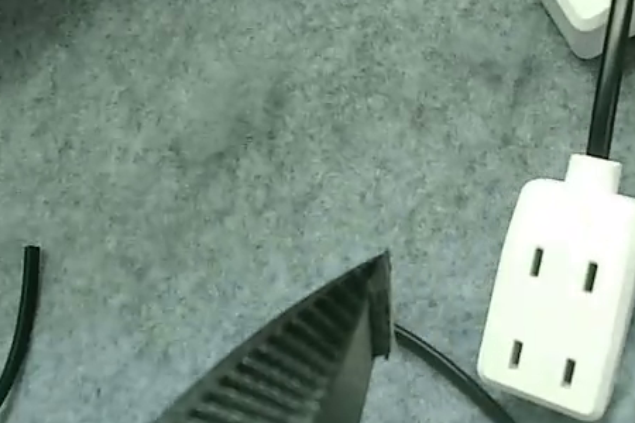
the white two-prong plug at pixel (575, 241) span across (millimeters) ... 30
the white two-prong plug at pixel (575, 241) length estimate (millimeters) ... 55
